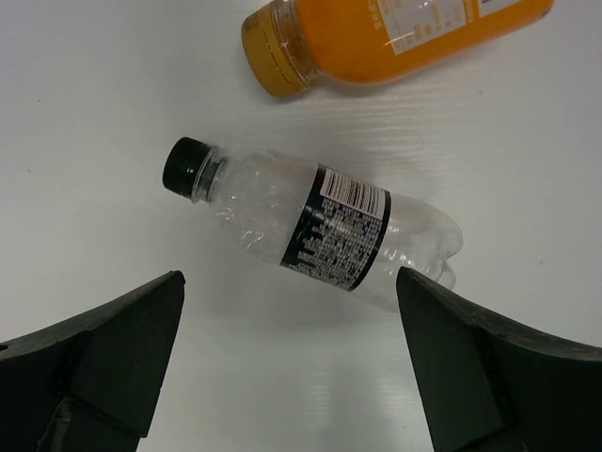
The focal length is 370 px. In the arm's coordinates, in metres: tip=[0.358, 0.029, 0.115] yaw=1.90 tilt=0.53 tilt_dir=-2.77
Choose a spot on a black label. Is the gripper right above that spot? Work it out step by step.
Black label: pixel (325, 226)
Where the gripper would land: (294, 243)
Gap right in the image ≈ 0.016 m
Gap up in the image ≈ 0.008 m
Image right, in the arm's axes = (cos(yaw), sin(yaw)) = (cos(1.90), sin(1.90)) = (-0.323, 0.946)
Image up, in the arm's axes = (-sin(yaw), cos(yaw)) = (-0.946, -0.323)
Move = gap right · image right + gap up · image up = 0.016 · (-0.323, 0.946) + 0.008 · (-0.946, -0.323) = (-0.013, 0.013) m
New position = tip + move = (0.358, 0.029) + (-0.013, 0.013) = (0.345, 0.042) m
Distance to move = √((-0.013)² + 0.013²) = 0.018 m
Lined up (within 0.02 m)? 0.018 < 0.02, so yes
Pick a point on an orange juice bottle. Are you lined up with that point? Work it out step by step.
Orange juice bottle: pixel (394, 34)
Where the gripper would land: (294, 243)
Gap right in the image ≈ 0.041 m
Gap up in the image ≈ 0.090 m
Image right, in the arm's axes = (cos(yaw), sin(yaw)) = (cos(1.90), sin(1.90)) = (-0.323, 0.946)
Image up, in the arm's axes = (-sin(yaw), cos(yaw)) = (-0.946, -0.323)
Move = gap right · image right + gap up · image up = 0.041 · (-0.323, 0.946) + 0.090 · (-0.946, -0.323) = (-0.098, 0.010) m
New position = tip + move = (0.358, 0.029) + (-0.098, 0.010) = (0.260, 0.039) m
Distance to move = √((-0.098)² + 0.010²) = 0.099 m
Lined up (within 0.02 m)? 0.099 ≥ 0.02, so no
